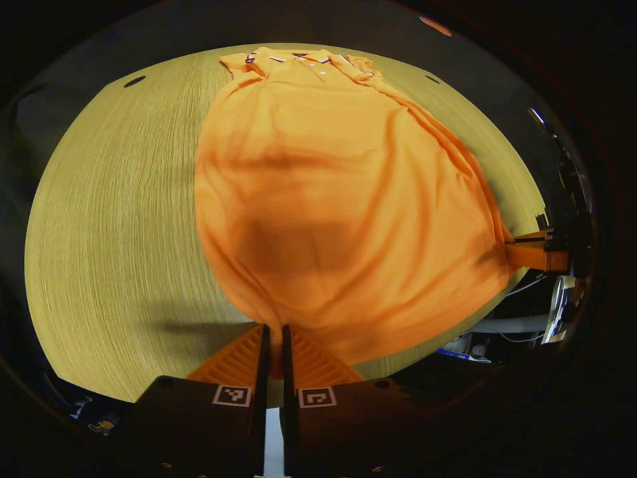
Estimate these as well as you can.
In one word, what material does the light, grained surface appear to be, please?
Wood
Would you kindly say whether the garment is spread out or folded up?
The garment is spread out.
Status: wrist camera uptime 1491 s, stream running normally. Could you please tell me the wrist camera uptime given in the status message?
1491 s
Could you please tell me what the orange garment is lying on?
A wooden table
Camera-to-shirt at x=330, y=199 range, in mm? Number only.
175
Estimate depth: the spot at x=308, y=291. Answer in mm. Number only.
152
